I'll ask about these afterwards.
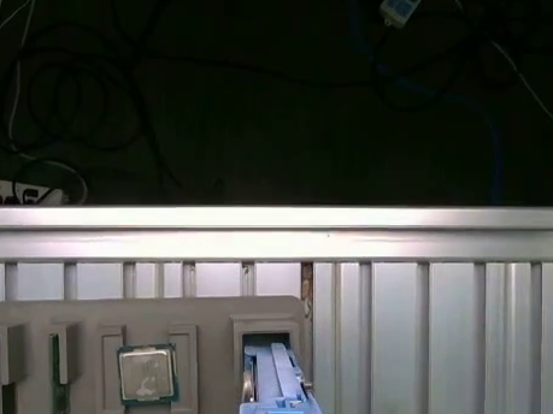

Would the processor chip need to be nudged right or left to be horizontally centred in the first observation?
Right.
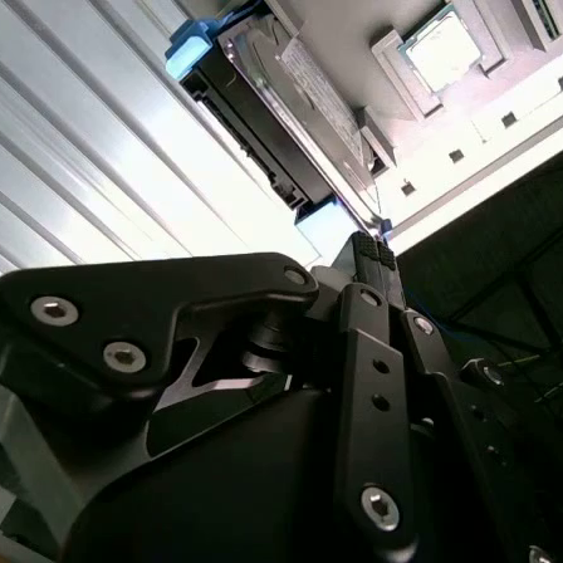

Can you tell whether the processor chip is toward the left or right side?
Right.
